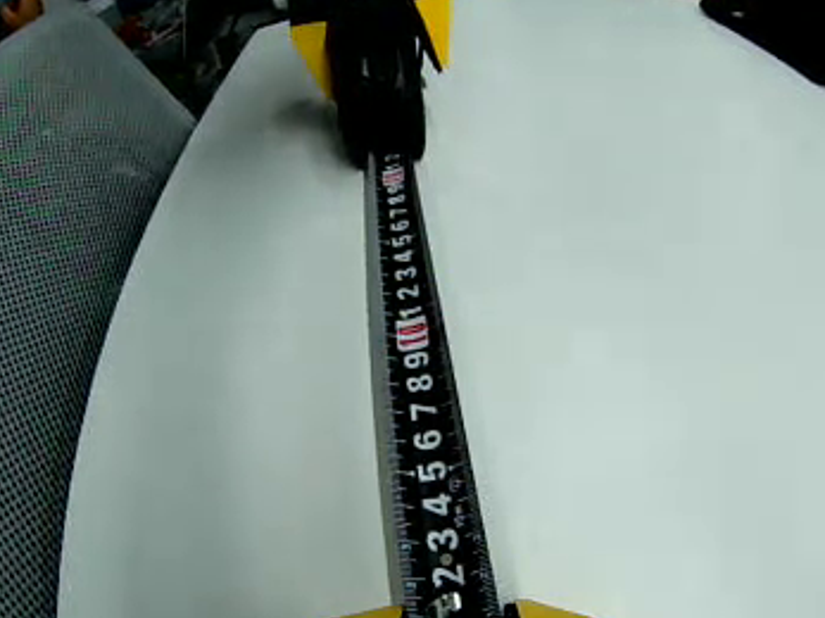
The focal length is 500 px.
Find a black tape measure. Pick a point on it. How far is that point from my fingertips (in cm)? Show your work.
Where the fingertips would meet: pixel (475, 586), depth ≈ 12.5 cm
Black tape measure: pixel (450, 600), depth ≈ 11.6 cm
Ahead = object depth - fingertip depth = 11.6 - 12.5 = -0.9 cm
Right of the fingertips ≈ -0.7 cm
Down from the fingertips ≈ -0.1 cm
Total distance = √(ahead² + right² + down²) = √((-0.9)² + (-0.7)² + (-0.1)²) = 1.1 cm
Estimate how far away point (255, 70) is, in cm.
36.3
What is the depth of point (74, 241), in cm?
22.0
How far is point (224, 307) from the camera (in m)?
0.196
